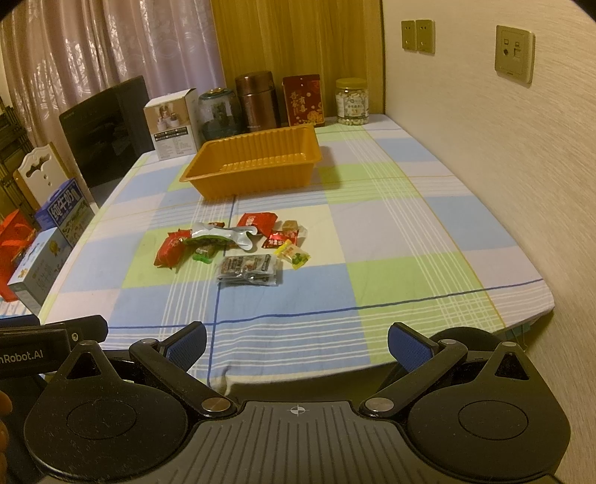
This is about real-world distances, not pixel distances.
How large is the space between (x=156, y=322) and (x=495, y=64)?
2.120 ft

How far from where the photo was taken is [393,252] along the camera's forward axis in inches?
14.86

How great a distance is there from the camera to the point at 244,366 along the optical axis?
280mm

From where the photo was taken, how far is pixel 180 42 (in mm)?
1162

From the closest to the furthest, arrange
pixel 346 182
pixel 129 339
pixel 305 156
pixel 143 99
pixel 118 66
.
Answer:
pixel 129 339 → pixel 346 182 → pixel 305 156 → pixel 143 99 → pixel 118 66

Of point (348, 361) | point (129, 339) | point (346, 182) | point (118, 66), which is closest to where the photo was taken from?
point (348, 361)

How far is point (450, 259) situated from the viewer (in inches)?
13.93

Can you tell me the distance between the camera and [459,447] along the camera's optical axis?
0.127 feet

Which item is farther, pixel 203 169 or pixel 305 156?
pixel 305 156

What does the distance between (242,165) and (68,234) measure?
2.493 feet

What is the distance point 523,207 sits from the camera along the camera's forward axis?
329 mm

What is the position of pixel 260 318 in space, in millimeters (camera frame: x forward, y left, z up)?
(324, 45, -72)

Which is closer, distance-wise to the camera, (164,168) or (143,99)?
(164,168)

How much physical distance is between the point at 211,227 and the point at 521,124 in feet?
1.71

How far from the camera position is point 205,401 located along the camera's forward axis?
0.06 meters

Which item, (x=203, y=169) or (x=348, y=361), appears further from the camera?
(x=203, y=169)

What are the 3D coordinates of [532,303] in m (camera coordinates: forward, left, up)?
(0.275, -0.316, -0.062)

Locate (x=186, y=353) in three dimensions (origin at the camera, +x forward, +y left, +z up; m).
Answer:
(0.099, 0.044, -0.038)

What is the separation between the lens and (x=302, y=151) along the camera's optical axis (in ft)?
2.08

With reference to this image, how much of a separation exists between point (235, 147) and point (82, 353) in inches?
25.43

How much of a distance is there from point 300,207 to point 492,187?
358mm

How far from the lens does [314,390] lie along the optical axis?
27.0 centimetres

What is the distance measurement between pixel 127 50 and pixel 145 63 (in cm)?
16.8
